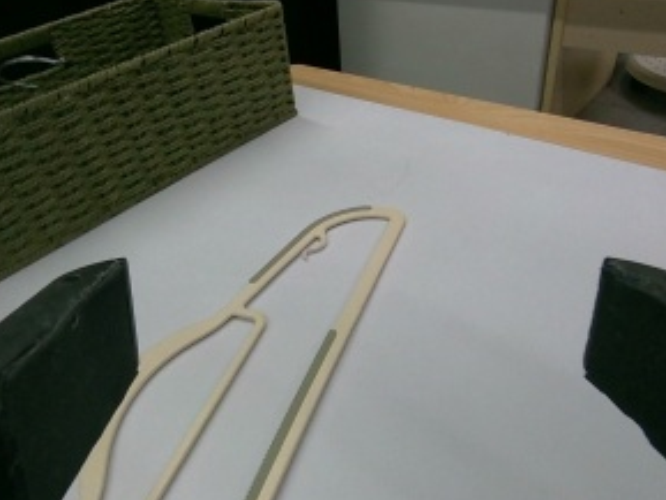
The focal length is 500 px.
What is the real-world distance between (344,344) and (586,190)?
23.5cm

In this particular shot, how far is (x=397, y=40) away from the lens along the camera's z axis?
1.650 meters

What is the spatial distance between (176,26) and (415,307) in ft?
1.702

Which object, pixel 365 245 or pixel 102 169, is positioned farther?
pixel 102 169

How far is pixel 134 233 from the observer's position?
424 mm

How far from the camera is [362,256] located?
0.365 m

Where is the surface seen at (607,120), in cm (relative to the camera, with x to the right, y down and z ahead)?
(88.7, -41.9, 164.5)

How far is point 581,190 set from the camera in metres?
0.395

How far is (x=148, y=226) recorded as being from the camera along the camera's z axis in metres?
0.427

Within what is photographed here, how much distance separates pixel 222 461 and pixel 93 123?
29.6 cm

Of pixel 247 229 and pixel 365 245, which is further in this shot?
pixel 247 229

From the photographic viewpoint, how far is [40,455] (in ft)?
0.208

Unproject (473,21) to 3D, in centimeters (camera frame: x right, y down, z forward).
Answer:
(40.9, -66.7, 146.9)

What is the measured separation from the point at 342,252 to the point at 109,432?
0.192m

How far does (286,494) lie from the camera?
238 millimetres

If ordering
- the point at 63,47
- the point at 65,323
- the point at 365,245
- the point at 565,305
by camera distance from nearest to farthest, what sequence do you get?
the point at 65,323 < the point at 565,305 < the point at 365,245 < the point at 63,47

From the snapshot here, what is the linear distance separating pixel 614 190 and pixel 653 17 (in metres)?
1.126

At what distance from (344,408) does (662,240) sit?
9.59 inches

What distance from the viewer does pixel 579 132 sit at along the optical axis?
50.1 cm

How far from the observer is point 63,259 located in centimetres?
40.8

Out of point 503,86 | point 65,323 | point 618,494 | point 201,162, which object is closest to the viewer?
point 65,323

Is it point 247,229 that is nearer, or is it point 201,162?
point 247,229

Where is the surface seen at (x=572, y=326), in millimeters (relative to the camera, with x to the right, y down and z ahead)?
(139, 44, 296)
